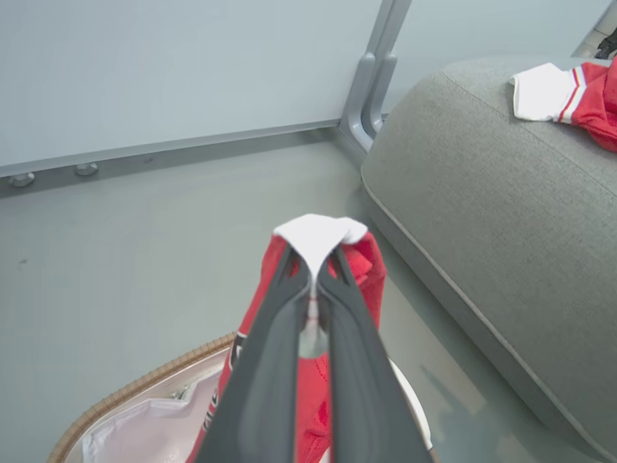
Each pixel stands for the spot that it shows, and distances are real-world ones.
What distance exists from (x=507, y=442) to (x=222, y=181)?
0.642m

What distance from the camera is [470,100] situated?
0.393 m

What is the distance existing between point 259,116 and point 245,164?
11.2 centimetres

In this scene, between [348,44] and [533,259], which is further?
[348,44]

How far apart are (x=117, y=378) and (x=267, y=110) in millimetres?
517

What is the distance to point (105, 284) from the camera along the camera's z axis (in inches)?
17.72

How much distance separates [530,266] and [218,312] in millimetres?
410

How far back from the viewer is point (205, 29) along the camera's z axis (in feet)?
1.490

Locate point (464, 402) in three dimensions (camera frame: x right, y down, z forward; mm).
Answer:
(230, 253, 464)

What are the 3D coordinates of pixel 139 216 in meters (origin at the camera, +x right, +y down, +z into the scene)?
(-0.294, -0.027, 0.538)

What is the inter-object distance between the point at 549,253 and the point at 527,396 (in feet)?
0.743

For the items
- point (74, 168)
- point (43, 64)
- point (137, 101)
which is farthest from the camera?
point (74, 168)

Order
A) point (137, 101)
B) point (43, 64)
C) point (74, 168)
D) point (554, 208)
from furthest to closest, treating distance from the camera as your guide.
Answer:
point (74, 168) > point (137, 101) > point (43, 64) > point (554, 208)

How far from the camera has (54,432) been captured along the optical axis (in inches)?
13.18

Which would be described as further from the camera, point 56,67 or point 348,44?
point 348,44

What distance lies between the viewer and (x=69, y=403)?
35.5 centimetres

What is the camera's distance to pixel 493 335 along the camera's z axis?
0.428m

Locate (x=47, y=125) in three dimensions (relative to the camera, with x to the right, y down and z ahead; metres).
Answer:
(-0.382, -0.155, 0.435)

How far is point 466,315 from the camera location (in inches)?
18.15

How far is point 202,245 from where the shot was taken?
0.531 metres

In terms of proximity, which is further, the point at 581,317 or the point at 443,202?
the point at 443,202

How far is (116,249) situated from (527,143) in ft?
1.923

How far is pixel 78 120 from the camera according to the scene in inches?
17.85
